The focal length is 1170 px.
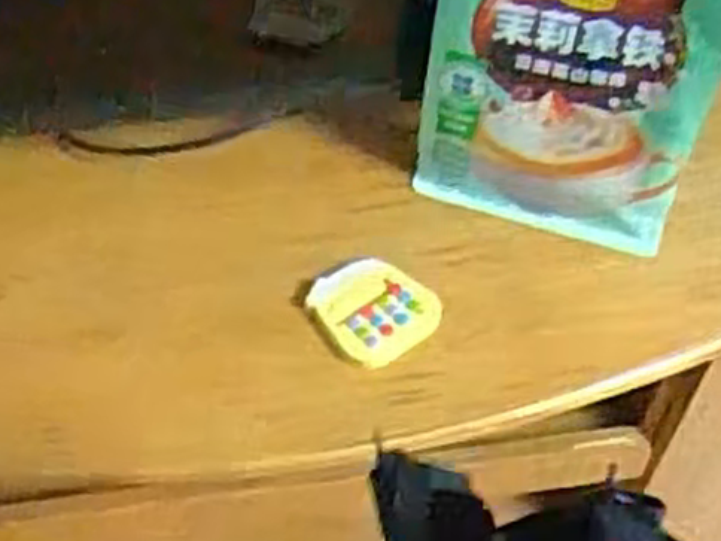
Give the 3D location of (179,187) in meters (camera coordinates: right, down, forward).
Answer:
(-0.137, -0.063, 0.896)

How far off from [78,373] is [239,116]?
233 millimetres

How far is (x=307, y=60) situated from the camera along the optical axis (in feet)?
2.89

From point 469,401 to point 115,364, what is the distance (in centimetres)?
24.4

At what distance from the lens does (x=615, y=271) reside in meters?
0.88

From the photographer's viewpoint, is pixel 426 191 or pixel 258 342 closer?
pixel 258 342

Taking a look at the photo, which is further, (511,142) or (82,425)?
(511,142)

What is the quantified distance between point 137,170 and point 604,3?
368 millimetres

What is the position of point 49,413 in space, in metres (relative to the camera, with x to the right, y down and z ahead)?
(-0.207, 0.095, 0.789)

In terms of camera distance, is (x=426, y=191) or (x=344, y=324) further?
(x=426, y=191)

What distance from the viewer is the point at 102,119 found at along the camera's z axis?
0.88m

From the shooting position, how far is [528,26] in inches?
31.17

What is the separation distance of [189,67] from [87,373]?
0.24 m

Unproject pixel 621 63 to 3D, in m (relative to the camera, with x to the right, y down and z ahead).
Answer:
(0.178, -0.141, 0.791)

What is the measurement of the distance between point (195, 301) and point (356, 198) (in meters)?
0.15

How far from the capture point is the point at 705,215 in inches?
36.36

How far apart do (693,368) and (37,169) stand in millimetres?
507

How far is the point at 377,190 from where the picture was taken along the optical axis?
0.91 metres

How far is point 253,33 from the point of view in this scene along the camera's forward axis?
864mm

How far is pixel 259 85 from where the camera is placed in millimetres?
890

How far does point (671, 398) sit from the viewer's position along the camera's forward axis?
865 millimetres
